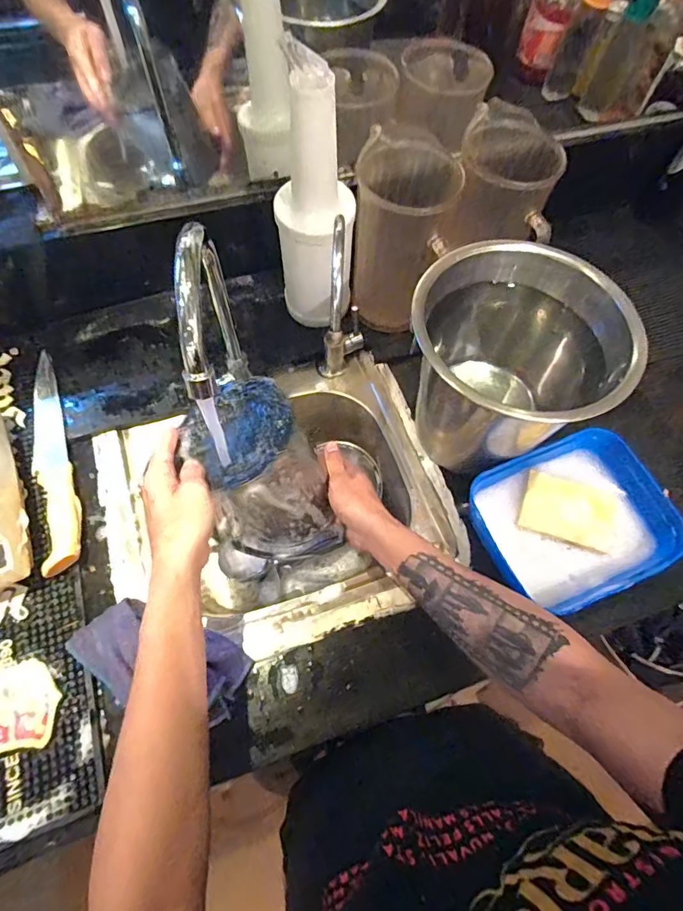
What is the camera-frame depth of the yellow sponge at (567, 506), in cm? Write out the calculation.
Opposite edges: (521, 499), (616, 526)
Real size across the view ~ 11.1 cm
Size in pixels = sqrt((616 - 521)**2 + (526 - 499)**2) = 99 px
Focal length ~ 480 px
Depth = focal length * real size / size in pixels = 480 * 11.1 / 99 = 53.8 cm
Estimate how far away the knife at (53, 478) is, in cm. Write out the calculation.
Opposite edges: (43, 351), (64, 571)
Real size across the view ~ 26.5 cm
Size in pixels = sqrt((64 - 43)**2 + (571 - 351)**2) = 221 px
Depth = focal length * real size / size in pixels = 480 * 26.5 / 221 = 57.6 cm
